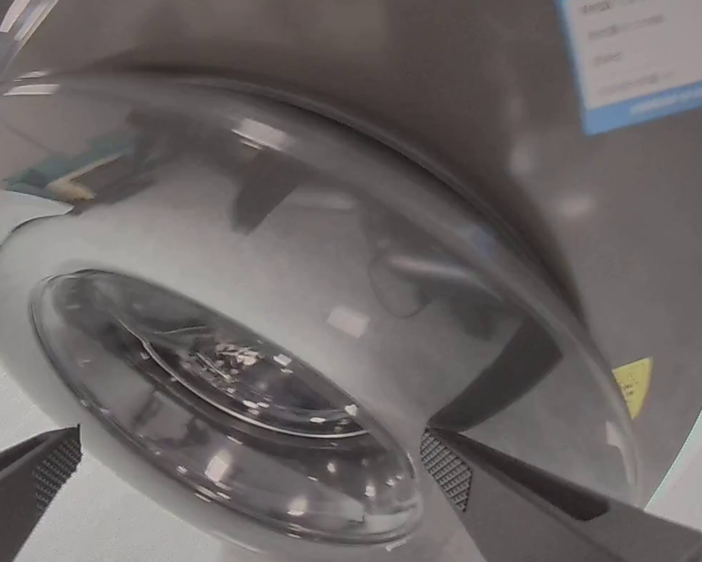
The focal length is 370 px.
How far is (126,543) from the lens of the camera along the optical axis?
603 mm

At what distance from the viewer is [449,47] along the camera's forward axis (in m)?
0.088

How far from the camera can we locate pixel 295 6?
85 millimetres

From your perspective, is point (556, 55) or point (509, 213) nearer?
point (556, 55)

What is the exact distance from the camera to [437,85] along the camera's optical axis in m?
0.094

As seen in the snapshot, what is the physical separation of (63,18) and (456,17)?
134 millimetres

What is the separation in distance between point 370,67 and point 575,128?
59mm

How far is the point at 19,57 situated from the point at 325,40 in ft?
0.437

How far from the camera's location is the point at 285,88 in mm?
101

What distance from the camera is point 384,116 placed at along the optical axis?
10.3 cm

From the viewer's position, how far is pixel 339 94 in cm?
10.0

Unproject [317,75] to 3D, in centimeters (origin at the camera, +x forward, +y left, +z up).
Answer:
(9.7, 0.7, 5.9)

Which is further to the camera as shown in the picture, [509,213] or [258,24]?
[509,213]

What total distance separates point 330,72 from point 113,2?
79 millimetres

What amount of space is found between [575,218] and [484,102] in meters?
0.046

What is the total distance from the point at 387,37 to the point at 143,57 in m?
0.082

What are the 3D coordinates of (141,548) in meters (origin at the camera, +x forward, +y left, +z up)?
(0.591, 0.391, -0.579)

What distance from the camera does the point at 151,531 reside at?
0.629 metres

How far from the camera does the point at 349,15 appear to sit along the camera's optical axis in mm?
85

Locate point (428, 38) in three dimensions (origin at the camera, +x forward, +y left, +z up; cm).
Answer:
(8.7, -2.3, 6.2)
